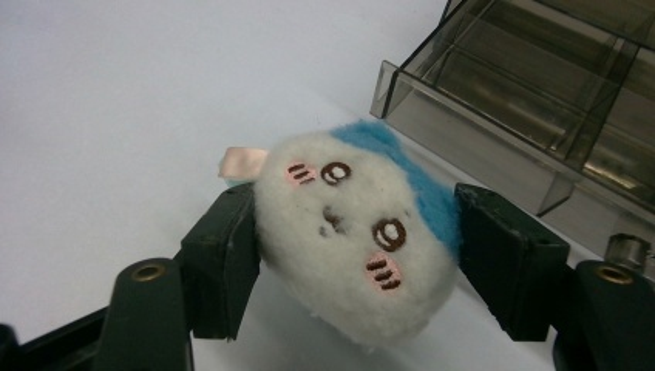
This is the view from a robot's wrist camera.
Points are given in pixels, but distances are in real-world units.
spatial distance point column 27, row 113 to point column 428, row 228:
21.3 cm
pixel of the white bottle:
White bottle not found
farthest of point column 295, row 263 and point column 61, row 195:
Point column 61, row 195
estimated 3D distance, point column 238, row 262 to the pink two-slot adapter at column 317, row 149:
Not found
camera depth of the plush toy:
6.8 cm
